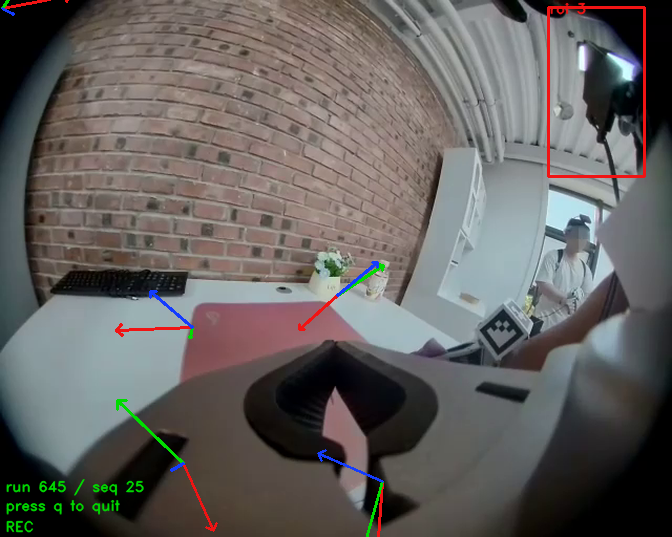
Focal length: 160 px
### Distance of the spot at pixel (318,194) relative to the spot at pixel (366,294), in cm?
Straight line: 47 centimetres.

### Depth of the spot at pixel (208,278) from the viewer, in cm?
It's roughly 47 centimetres from the lens.

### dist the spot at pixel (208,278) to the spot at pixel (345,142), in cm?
About 78 centimetres, straight-line.

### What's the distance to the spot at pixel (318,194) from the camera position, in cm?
About 62 centimetres.

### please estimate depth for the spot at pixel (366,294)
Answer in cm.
It's 68 centimetres away.

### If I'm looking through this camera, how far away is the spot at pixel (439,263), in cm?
Depth: 107 centimetres.

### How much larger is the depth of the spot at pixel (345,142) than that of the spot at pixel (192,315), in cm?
By about 30 centimetres.

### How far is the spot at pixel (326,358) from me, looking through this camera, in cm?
I'd estimate 9 centimetres.

